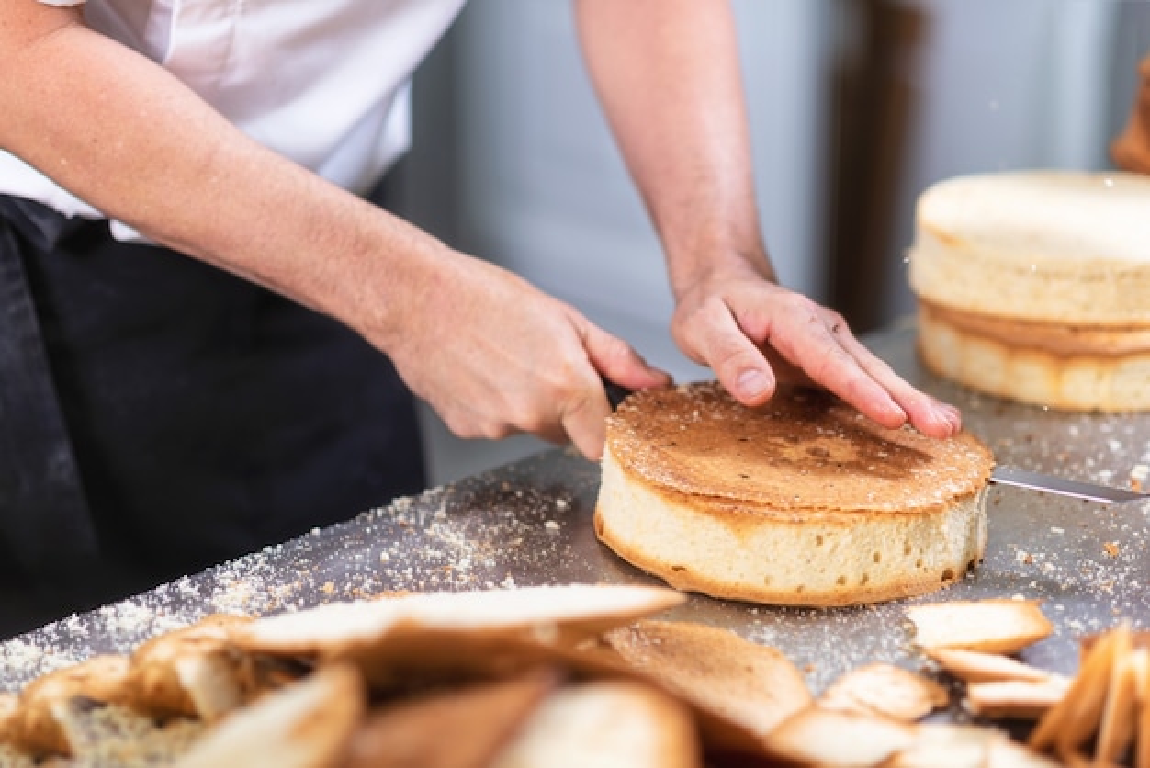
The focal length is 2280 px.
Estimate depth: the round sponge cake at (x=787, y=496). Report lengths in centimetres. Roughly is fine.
The depth is 131 centimetres.
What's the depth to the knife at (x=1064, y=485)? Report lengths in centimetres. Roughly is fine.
It's 141 centimetres away.
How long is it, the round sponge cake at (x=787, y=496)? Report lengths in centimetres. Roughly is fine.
Maybe 23 centimetres.
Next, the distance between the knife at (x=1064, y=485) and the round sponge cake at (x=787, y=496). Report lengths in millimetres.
203 millimetres
